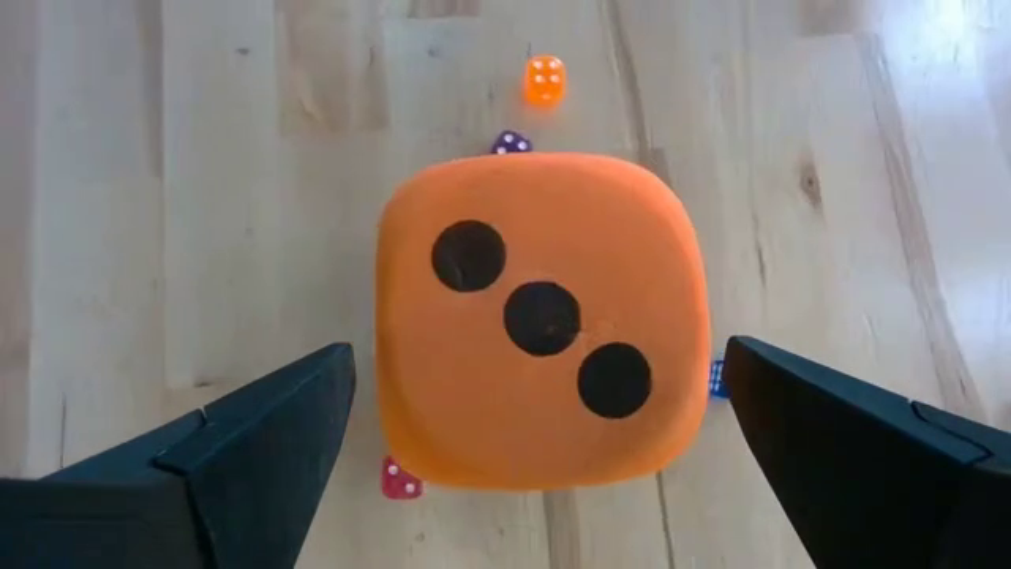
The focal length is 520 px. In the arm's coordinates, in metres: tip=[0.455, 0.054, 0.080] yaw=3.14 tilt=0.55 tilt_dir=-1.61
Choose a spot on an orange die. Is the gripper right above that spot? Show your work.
Orange die: pixel (541, 321)
Going straight down, the gripper lands at: (550, 368)
Gap right in the image ≈ -0.002 m
Gap up in the image ≈ 0.010 m
Image right, in the arm's axes = (cos(yaw), sin(yaw)) = (cos(3.14), sin(3.14)) = (-1.000, 0.002)
Image up, in the arm's axes = (-sin(yaw), cos(yaw)) = (-0.002, -1.000)
Move = gap right × image right + gap up × image up = -0.002 × (-1.000, 0.002) + 0.010 × (-0.002, -1.000) = (0.002, -0.010) m
Target = tip + move = (0.455, 0.054) + (0.002, -0.010) = (0.457, 0.044) m
Distance to move = √(0.002² + (-0.010)²) = 0.010 m
Lined up (within 0.02 m)? 0.010 < 0.02, so yes
